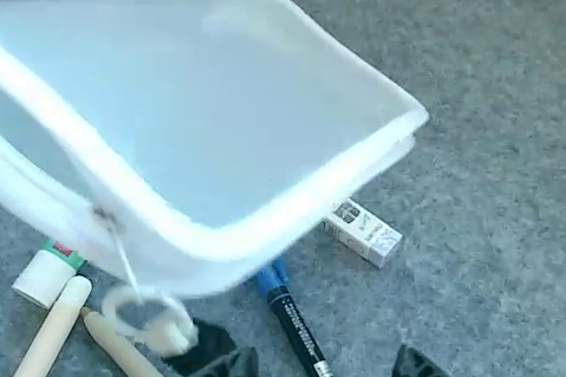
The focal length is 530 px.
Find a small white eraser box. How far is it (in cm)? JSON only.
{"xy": [363, 231], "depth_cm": 25.3}
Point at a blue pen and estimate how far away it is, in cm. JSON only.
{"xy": [316, 371], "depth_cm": 22.9}
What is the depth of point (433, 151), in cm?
29.1
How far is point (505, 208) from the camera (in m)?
0.28
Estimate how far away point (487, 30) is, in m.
0.33
